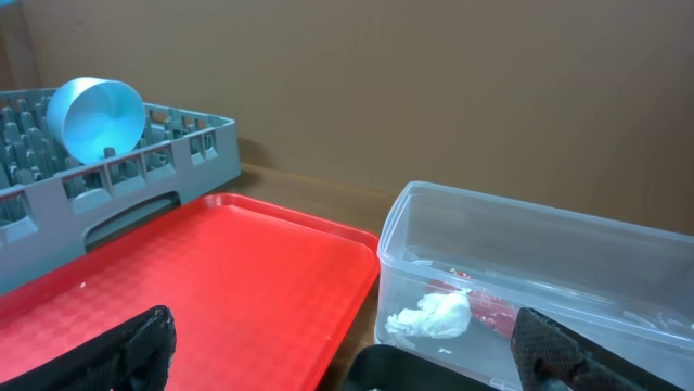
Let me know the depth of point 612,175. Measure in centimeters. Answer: It's 49.5 cm away.
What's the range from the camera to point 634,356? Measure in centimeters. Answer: Its depth is about 23.6 cm.
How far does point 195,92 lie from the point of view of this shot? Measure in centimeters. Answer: Looks like 70.0 cm.
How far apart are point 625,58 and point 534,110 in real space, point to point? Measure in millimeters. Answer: My estimate is 115 mm.
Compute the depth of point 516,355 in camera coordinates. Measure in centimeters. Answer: Approximately 9.3 cm.
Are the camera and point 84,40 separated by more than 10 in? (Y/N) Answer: Y
